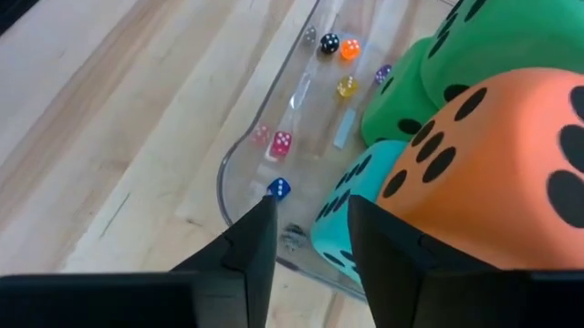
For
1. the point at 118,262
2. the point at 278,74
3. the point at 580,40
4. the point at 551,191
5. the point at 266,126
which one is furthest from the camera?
the point at 278,74

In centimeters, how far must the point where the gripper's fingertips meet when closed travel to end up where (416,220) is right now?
3.5

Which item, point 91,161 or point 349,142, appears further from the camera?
point 349,142

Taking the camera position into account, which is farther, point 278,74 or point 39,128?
point 278,74

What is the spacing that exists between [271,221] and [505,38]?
0.133 metres

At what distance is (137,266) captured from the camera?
201 mm

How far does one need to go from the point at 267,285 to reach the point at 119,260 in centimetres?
16.0

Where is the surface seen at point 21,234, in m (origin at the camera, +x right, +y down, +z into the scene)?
(-0.176, 0.046, 0.194)

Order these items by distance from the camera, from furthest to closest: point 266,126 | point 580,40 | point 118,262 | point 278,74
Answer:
point 278,74 > point 266,126 > point 118,262 > point 580,40

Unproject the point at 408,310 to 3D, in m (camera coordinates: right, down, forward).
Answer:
(0.026, 0.032, 0.064)

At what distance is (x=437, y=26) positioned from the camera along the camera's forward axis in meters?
0.342

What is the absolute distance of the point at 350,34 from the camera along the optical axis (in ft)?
1.018

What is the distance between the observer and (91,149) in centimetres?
22.0

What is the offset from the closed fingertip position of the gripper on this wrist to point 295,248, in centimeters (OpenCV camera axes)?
(-0.6, 4.5, 11.7)

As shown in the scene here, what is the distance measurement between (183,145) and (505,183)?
21.0 cm

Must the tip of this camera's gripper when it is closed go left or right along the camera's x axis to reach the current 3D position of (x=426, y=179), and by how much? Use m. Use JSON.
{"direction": "right", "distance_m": 0.041}

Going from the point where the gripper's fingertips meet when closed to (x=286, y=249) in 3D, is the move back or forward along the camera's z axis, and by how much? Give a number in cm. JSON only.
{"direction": "forward", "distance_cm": 11.5}

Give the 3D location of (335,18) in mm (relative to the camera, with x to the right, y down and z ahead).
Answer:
(49, -154, 313)

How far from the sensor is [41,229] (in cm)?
19.7

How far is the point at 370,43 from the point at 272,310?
27.0 cm

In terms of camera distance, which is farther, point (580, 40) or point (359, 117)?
point (359, 117)

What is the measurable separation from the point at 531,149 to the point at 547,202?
0.016 metres

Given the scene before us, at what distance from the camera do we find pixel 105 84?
0.239 m

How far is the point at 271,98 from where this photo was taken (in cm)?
26.5

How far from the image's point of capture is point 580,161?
0.089m

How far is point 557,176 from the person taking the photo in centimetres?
8.6

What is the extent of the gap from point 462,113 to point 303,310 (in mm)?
167
